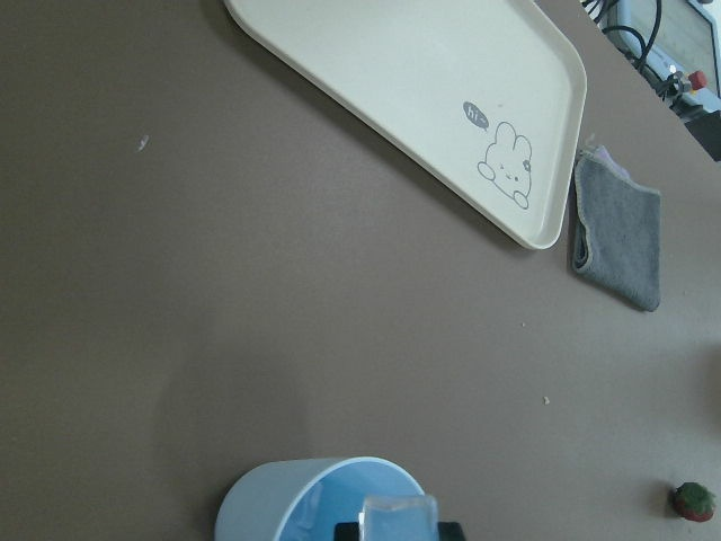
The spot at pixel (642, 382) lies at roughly 0.469 m from the camera.
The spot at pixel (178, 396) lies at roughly 0.246 m from the camera.
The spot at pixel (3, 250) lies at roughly 0.217 m from the camera.
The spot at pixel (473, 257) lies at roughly 0.376 m from the camera.
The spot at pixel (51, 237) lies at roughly 0.228 m from the camera.
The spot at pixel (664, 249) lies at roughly 0.536 m from the camera.
